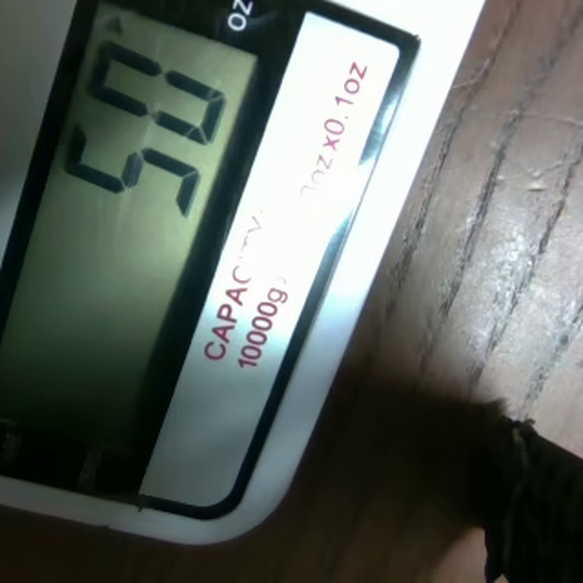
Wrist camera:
Q: Relative to the gripper, how far over to the left or right is the scale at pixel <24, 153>, in cm? Number only. Use signs: + is left.
A: 2.1
Q: Relative to the gripper, how far over to the left or right is the display at pixel <161, 82>, in cm? Number only. Positive means left.
A: 0.4
Q: what is distance of the display at pixel <161, 82> to the camera
Measure in cm. Number only.
A: 7.0
